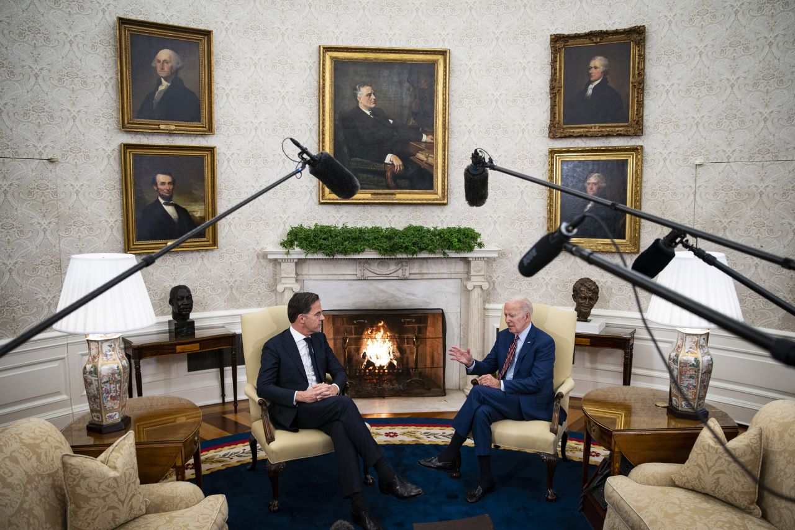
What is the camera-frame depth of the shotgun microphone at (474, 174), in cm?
279.1
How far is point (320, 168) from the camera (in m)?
2.609
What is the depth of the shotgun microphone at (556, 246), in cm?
164.8
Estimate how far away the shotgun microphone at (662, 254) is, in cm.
215.4
